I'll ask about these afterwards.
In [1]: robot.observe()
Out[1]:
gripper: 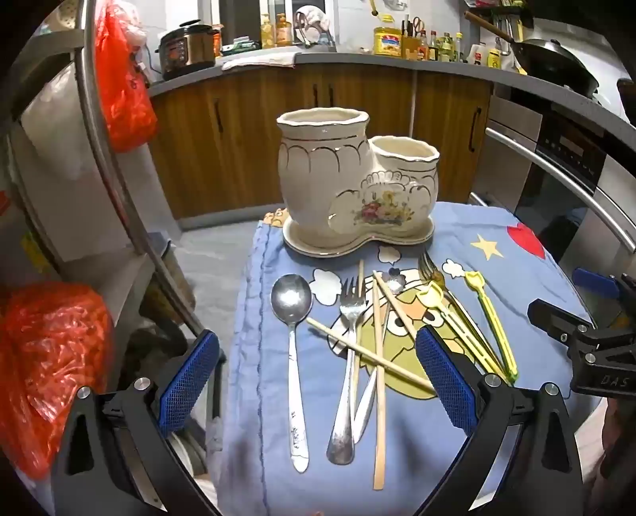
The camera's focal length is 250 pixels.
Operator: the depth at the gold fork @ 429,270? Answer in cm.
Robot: 24.5
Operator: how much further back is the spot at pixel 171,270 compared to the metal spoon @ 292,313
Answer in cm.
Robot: 46.4
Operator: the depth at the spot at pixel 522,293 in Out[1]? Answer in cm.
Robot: 21.9
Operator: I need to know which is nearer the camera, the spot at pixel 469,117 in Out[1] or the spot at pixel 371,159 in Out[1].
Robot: spot at pixel 371,159 in Out[1]
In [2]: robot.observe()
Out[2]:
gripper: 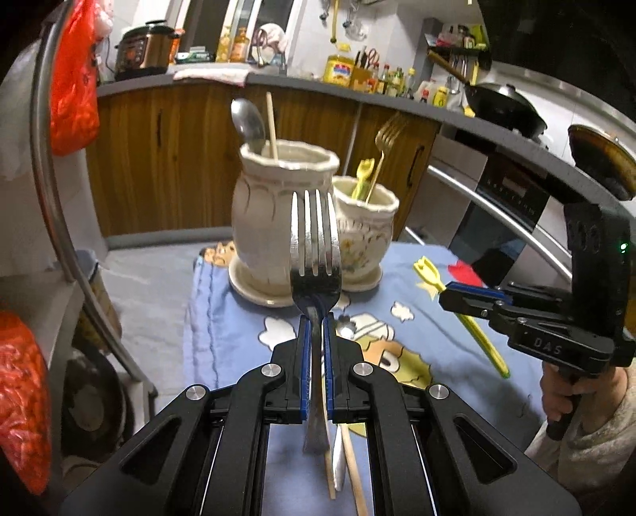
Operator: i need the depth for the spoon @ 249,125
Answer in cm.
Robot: 18.2
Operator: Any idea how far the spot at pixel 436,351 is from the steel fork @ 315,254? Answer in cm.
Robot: 21.1
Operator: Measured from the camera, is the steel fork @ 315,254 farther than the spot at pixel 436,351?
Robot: No.
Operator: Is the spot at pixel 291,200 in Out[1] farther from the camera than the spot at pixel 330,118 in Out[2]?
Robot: No.
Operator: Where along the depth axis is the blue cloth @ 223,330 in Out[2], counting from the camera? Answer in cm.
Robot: 21.3
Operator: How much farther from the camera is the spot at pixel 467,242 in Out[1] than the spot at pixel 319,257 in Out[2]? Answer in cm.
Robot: 16.8
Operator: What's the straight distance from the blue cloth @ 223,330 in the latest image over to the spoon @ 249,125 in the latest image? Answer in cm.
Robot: 18.7
